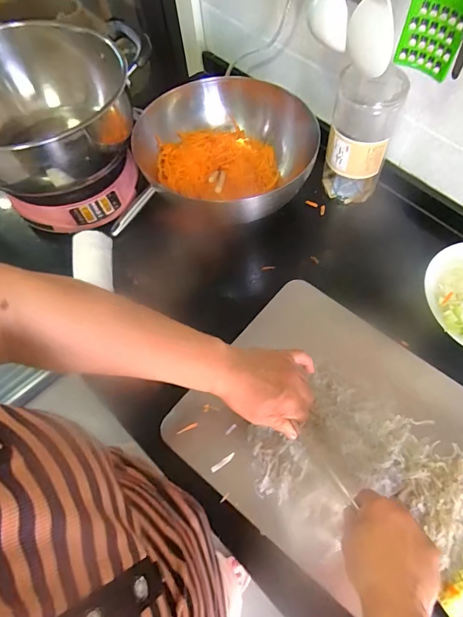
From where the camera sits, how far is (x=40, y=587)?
0.611 ft

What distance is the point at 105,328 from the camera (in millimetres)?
313

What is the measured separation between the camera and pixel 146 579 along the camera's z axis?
0.225m

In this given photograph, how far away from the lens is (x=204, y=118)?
2.036 ft

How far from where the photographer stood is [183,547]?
0.317 meters

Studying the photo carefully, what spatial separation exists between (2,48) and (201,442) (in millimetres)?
626

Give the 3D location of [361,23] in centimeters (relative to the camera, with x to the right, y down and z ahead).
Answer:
(15.6, -34.0, 40.3)

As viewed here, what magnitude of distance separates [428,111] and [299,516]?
57.7cm

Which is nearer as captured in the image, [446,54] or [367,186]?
[446,54]

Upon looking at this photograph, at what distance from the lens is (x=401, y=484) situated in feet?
1.353

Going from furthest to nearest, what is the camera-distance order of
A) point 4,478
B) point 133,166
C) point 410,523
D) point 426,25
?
point 133,166 → point 426,25 → point 410,523 → point 4,478

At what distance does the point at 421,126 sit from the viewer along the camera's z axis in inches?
20.40

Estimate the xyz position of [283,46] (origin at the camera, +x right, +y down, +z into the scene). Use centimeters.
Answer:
(9.7, -46.9, 62.7)

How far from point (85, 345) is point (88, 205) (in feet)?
1.178

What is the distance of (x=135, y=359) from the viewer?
33.3 centimetres

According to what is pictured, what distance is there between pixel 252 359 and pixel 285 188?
26.0 centimetres

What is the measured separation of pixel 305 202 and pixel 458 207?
255 mm

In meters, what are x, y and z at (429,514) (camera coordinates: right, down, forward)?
(0.228, 0.234, 0.396)

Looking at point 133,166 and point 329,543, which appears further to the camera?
point 133,166

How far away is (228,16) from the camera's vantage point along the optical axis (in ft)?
2.196

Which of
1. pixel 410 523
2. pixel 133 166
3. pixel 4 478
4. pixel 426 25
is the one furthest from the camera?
pixel 133 166

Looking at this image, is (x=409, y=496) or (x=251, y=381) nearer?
(x=251, y=381)

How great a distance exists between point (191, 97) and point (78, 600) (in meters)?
0.616
